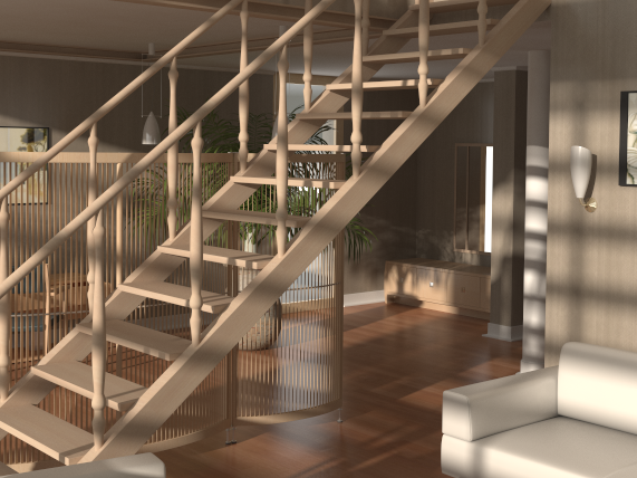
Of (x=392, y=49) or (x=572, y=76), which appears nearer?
(x=572, y=76)

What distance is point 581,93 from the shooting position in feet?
17.0

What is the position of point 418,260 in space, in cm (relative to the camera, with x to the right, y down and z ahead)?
(109, 23, 1067)

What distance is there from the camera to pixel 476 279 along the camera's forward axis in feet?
31.5

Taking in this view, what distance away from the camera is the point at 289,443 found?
18.8 feet

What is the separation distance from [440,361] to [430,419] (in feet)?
5.48

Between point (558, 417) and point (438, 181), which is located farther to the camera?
point (438, 181)

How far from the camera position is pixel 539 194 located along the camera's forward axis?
7068 mm

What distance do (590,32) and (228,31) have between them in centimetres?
281

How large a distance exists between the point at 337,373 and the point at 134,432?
2.28 metres

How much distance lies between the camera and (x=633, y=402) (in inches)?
176

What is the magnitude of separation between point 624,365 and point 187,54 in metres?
4.90

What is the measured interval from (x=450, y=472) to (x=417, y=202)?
6656 mm

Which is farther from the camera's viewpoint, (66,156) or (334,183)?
(66,156)

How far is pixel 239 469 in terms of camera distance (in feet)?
17.4

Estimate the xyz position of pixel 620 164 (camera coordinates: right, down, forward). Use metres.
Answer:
(1.56, -0.38, 4.98)

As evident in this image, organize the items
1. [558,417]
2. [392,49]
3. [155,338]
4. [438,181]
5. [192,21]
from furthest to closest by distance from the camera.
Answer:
[438,181]
[192,21]
[392,49]
[558,417]
[155,338]

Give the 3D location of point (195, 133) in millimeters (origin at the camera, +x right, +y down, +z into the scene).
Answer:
(-491, -426, 4030)

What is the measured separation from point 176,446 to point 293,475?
65cm

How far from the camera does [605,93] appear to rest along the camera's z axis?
5.06 m

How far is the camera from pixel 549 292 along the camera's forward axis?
17.8 feet

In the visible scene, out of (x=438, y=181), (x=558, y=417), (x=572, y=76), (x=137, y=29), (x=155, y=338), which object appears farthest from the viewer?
(x=438, y=181)

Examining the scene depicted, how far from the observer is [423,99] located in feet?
15.7
